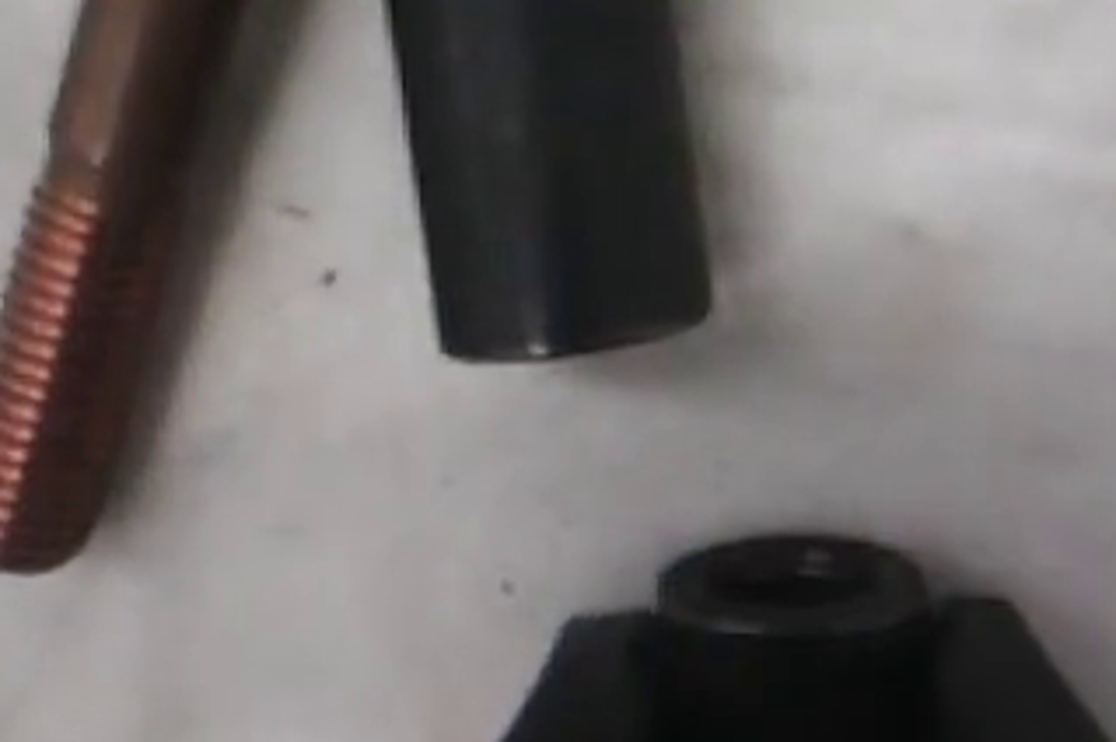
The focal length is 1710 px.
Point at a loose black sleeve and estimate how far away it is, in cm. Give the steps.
Location: (540, 75)
Endpoints: (403, 90), (680, 47)
Size in pixels = √((680 - 403)² + (90 - 47)²) = 280 px
Physical size ≈ 1.7 cm
Distance = focal length × physical size / size in pixels = 1710 × 1.7 / 280 = 10.4 cm
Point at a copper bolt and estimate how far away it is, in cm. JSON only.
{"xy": [173, 15], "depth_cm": 10.7}
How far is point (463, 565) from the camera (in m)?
0.119
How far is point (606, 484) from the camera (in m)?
0.118
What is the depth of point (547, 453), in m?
0.118
